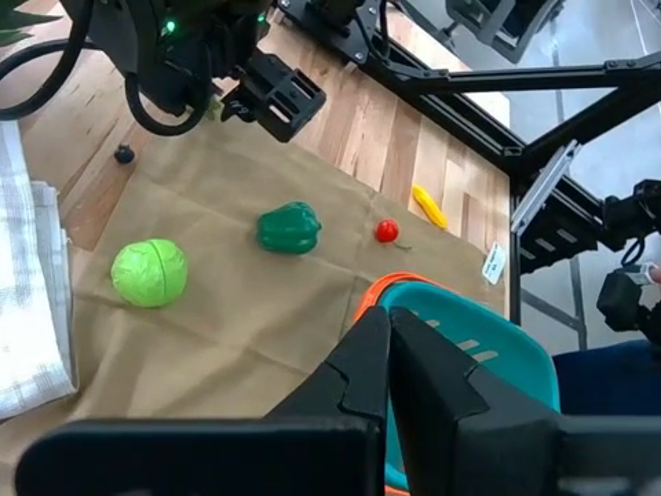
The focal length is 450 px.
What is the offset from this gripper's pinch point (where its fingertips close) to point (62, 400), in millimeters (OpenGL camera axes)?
(-186, -77, -181)

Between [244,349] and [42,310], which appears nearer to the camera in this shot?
[42,310]

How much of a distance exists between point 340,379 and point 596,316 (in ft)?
8.907

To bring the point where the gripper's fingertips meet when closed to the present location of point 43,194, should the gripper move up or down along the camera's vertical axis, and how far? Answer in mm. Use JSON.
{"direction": "up", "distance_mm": 58}

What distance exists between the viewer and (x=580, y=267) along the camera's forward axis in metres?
2.441

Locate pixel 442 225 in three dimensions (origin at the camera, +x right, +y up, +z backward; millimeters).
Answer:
(142, 29, -556)

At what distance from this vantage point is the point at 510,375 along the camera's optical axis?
444mm

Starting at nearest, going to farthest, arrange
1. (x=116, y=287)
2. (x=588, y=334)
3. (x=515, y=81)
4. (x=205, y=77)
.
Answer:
(x=205, y=77), (x=116, y=287), (x=515, y=81), (x=588, y=334)

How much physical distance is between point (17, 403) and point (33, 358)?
0.084 feet

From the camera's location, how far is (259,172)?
44.6 centimetres

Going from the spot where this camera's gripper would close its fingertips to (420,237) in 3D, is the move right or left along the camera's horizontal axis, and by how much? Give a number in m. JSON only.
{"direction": "right", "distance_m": 0.093}

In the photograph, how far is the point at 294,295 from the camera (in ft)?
1.347

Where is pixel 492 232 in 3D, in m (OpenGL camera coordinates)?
(0.228, 0.022, -0.617)

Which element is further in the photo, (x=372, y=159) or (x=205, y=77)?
(x=372, y=159)

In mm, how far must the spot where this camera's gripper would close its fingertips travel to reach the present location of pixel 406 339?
24

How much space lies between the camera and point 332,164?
1.650 ft

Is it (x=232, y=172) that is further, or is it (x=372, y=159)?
(x=372, y=159)

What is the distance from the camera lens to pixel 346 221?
481 mm

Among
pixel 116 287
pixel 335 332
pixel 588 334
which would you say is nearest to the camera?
pixel 116 287

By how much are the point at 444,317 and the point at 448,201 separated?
0.230 metres

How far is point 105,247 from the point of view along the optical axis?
0.344 m

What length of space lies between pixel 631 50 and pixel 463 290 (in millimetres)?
4858

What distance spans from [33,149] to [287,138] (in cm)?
19.1

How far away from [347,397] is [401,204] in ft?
1.604

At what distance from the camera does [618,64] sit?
51.7cm

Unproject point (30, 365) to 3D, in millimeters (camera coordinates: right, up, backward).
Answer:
(-178, -70, -272)

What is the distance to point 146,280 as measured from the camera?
1.041 ft
